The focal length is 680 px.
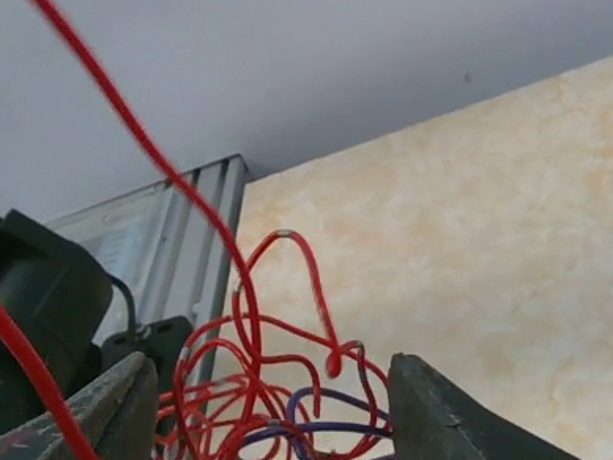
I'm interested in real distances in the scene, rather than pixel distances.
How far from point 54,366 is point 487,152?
32.2cm

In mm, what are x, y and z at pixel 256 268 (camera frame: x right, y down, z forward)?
(-37, 28, 493)

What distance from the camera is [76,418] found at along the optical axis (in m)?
0.10

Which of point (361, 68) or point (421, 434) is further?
point (361, 68)

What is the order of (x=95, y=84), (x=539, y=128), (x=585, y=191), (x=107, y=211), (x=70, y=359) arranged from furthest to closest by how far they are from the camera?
(x=107, y=211) > (x=95, y=84) > (x=539, y=128) > (x=585, y=191) > (x=70, y=359)

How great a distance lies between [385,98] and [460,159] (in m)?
0.13

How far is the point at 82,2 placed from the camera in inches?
21.90

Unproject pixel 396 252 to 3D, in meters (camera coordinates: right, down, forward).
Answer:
(0.058, 0.015, 0.442)

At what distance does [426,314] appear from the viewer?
389 mm

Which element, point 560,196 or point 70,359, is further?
point 560,196

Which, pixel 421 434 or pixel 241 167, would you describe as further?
pixel 241 167

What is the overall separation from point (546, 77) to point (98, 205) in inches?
16.88

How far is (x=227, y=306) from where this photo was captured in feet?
1.55

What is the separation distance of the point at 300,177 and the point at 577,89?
0.22 m

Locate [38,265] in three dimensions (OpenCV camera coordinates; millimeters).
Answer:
(-129, 17, 325)

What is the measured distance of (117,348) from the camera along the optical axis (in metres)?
0.46

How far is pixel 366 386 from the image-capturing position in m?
0.36

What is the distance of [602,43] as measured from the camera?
556 mm

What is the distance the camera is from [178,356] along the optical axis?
1.429ft

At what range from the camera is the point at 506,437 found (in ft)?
0.31

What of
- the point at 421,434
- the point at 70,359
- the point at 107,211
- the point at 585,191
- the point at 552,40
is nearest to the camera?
the point at 421,434

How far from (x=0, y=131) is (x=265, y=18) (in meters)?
0.27

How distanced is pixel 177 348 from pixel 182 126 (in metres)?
0.25
